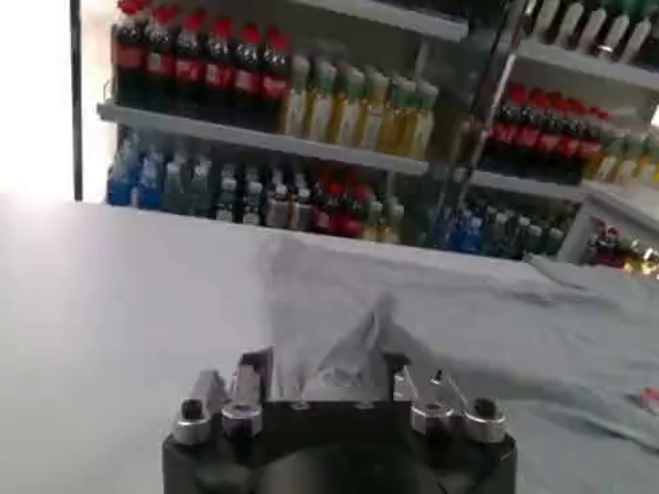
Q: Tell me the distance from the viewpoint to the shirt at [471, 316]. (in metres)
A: The shirt at [471, 316] sits about 0.421 m away.
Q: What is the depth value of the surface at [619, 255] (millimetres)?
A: The surface at [619, 255] sits about 1588 mm away.
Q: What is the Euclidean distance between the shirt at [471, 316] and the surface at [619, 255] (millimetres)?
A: That's roughly 1452 mm.
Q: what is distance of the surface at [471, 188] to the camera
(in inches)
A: I'd say 63.4 in.
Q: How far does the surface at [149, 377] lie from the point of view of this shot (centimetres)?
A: About 26.0 cm from the camera.
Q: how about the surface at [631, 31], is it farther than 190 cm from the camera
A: No
